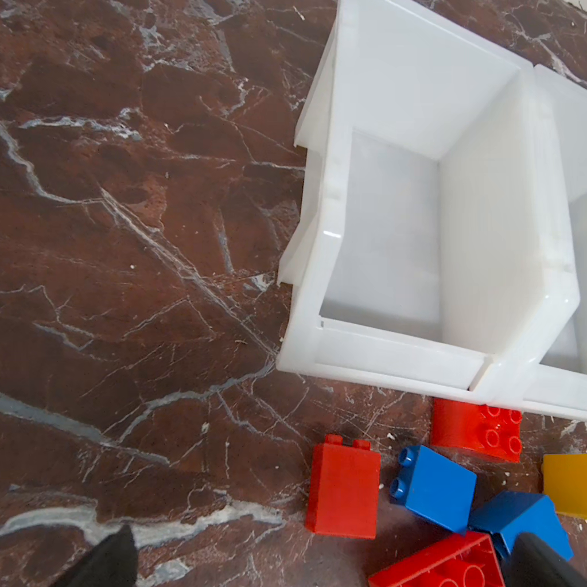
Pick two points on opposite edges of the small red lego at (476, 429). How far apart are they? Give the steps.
Physical span ≈ 5.0 cm
Edges: (432, 420), (519, 438)
Apparent span = √((519 − 432)² + (438 − 420)²) = 89 px
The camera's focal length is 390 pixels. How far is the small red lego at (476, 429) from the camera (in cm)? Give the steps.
Distance from the camera = focal length × physical span / apparent span = 390 × 5.0 / 89 = 21.9 cm
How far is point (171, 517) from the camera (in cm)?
17.4
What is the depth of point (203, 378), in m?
0.194
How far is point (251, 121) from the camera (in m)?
0.244
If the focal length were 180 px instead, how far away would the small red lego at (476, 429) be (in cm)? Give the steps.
Distance from the camera = focal length × physical span / apparent span = 180 × 5.0 / 89 = 10.1 cm
